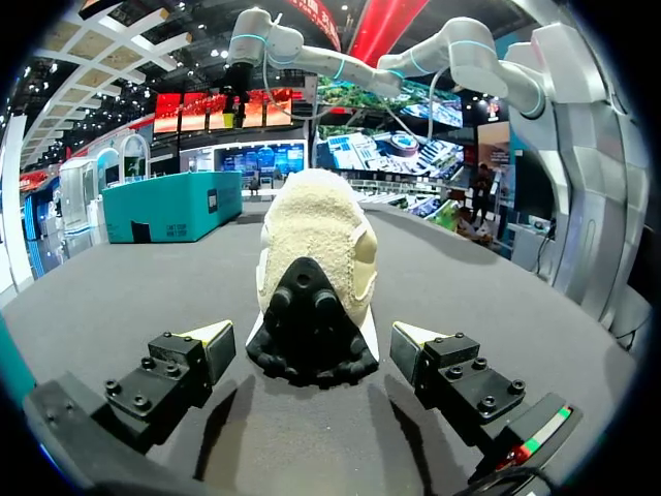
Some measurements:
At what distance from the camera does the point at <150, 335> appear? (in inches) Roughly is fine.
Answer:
5 in
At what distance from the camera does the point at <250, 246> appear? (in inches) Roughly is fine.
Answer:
15 in
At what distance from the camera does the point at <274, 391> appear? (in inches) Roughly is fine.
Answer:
4 in
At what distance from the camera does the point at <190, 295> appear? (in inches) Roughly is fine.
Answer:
8 in
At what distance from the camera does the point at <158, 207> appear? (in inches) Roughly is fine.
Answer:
14 in
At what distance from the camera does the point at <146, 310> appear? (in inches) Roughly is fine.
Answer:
7 in
